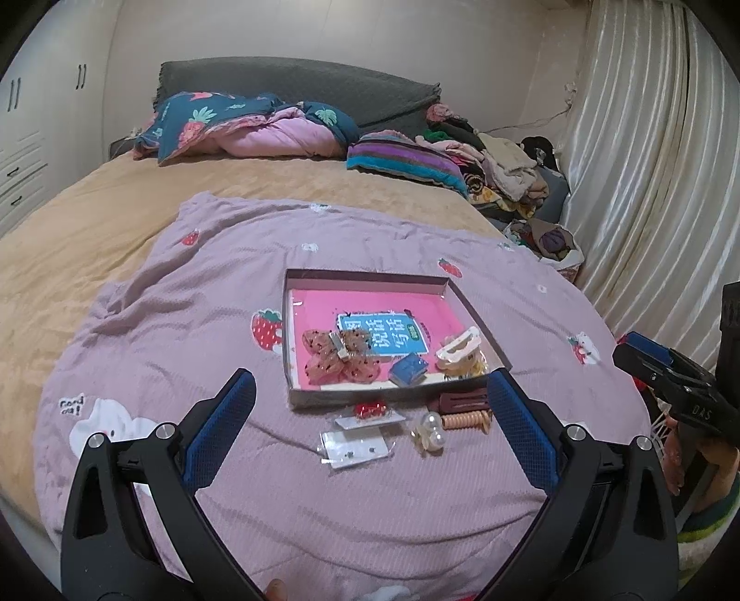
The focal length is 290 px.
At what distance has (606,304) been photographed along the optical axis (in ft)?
4.16

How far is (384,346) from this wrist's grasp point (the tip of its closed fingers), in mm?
270

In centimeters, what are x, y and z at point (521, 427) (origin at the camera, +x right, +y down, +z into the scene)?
(5.1, 4.5, 7.9)

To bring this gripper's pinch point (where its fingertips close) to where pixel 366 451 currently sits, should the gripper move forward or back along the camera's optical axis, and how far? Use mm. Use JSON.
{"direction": "forward", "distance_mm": 134}

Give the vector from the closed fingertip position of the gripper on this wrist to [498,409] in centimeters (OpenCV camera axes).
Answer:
(5.2, 1.2, -3.0)

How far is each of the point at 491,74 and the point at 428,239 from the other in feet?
7.32

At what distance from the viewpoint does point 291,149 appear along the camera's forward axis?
3.833 ft

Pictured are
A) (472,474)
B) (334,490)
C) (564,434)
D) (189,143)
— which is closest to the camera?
(564,434)

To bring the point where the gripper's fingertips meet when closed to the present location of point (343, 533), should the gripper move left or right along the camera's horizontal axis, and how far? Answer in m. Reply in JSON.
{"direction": "left", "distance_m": 0.024}

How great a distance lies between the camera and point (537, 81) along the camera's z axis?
67.03 inches

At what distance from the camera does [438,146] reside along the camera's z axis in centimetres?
162.6

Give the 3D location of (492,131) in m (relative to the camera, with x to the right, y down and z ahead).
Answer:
(1.093, -1.455, 2.074)

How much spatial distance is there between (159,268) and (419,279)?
45.8 cm

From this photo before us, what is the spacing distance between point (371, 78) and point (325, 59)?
397mm

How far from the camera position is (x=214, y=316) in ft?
1.18

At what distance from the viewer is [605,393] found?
1.311 feet

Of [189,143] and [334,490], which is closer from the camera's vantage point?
[334,490]

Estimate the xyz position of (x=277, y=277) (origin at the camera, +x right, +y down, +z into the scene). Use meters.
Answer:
(-0.155, -0.029, 0.459)

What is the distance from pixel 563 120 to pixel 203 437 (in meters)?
2.53

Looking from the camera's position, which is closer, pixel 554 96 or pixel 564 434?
pixel 564 434

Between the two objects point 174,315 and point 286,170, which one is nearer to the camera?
point 174,315

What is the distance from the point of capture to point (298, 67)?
1506mm

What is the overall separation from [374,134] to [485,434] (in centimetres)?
152.2

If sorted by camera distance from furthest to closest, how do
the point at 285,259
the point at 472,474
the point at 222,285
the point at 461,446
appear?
1. the point at 285,259
2. the point at 222,285
3. the point at 461,446
4. the point at 472,474

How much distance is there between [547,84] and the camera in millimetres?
1593

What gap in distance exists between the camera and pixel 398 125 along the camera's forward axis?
6.068ft

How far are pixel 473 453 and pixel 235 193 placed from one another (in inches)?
33.95
